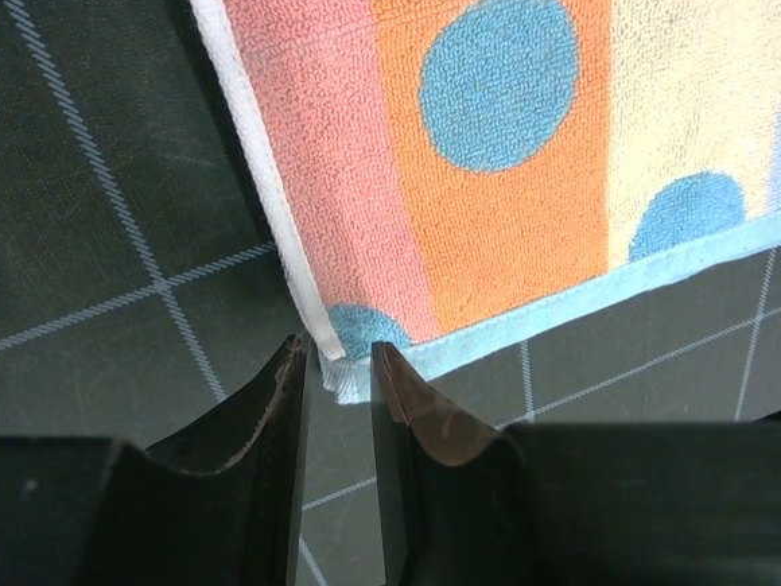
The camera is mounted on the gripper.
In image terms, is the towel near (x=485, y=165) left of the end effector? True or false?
False.

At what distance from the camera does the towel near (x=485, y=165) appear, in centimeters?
14.2cm.

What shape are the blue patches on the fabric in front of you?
Round dots

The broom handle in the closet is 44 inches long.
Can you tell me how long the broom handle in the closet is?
The broom handle in the closet is 44 inches long.

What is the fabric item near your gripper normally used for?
It is normally used for drying things, such as hands or skin.

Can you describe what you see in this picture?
Dark gripper fingers are at the corner of a colorful striped and dotted towel lying on a dark surface with a light grid pattern.

